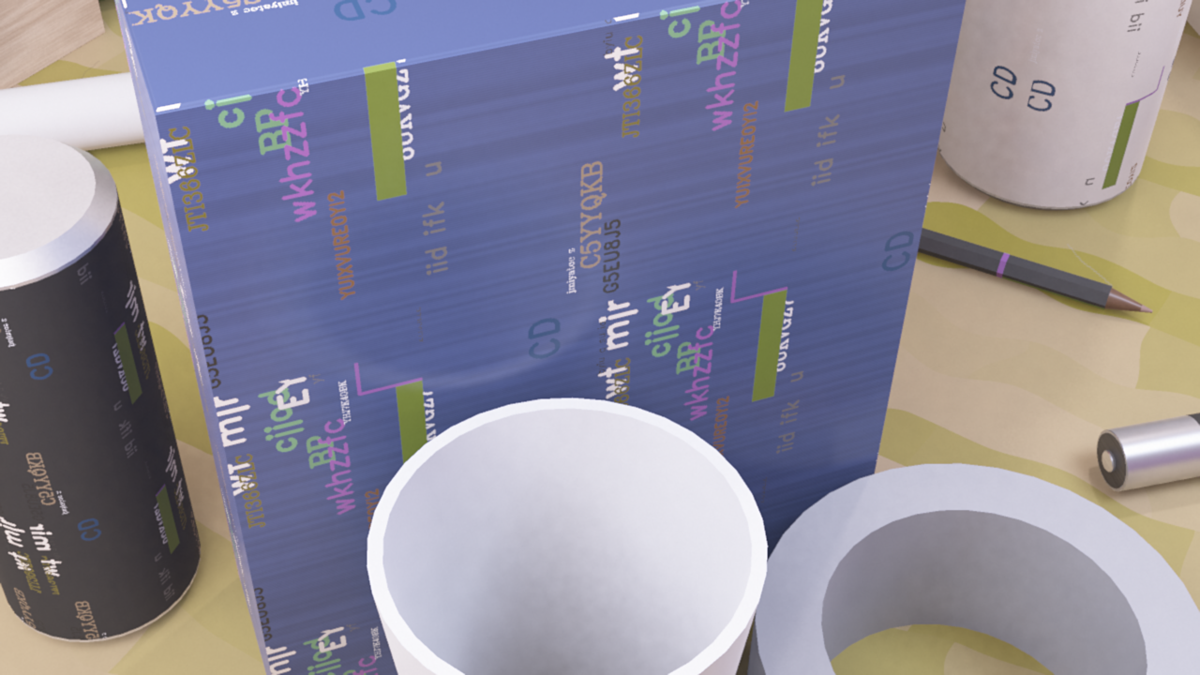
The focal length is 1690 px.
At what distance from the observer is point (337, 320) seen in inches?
13.21

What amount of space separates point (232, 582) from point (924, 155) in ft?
0.74

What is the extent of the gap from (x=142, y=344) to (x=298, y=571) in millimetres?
68

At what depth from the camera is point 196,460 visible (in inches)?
19.56

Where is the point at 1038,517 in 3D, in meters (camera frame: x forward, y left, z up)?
(0.423, -0.110, -0.045)

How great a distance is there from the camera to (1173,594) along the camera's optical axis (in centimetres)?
40.7

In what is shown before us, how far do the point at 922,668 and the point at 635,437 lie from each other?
0.13 meters

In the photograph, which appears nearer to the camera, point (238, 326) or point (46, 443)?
point (238, 326)

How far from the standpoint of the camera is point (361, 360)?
345mm

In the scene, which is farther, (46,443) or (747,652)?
(747,652)

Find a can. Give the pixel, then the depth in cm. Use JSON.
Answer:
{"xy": [82, 410], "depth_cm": 39.1}

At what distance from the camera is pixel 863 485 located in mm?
430

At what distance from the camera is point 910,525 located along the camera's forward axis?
426 mm

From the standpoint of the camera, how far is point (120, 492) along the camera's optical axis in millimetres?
414

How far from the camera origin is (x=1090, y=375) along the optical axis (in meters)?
0.53

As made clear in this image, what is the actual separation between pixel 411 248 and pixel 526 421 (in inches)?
2.11

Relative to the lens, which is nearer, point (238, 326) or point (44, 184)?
point (238, 326)

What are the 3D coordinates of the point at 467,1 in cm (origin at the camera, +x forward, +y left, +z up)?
(31.4, 2.5, 6.3)
